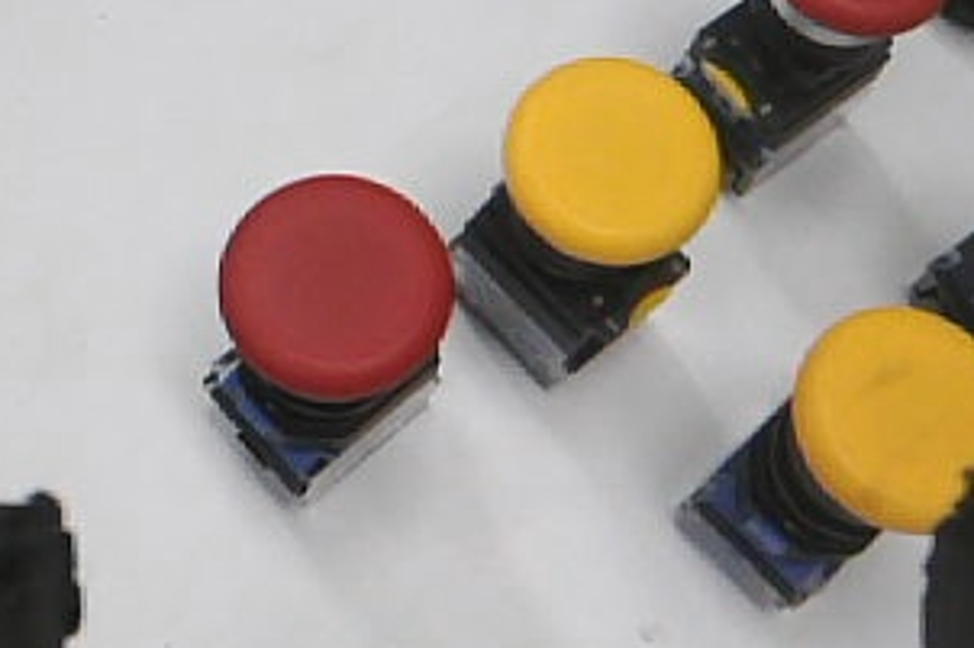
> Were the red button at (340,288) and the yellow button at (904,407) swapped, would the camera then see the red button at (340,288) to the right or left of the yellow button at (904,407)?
Right
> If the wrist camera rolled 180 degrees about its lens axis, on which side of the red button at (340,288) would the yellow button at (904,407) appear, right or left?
Left
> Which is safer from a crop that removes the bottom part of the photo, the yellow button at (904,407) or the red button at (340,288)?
The red button
